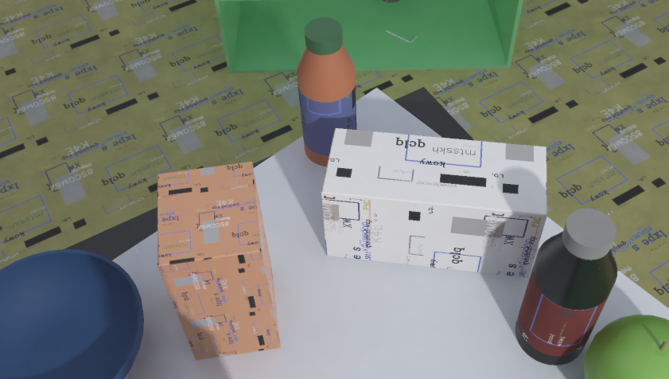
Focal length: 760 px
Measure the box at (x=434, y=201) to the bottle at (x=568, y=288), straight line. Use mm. 115mm
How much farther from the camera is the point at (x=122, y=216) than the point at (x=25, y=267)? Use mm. 949mm
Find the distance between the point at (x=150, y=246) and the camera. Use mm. 642mm
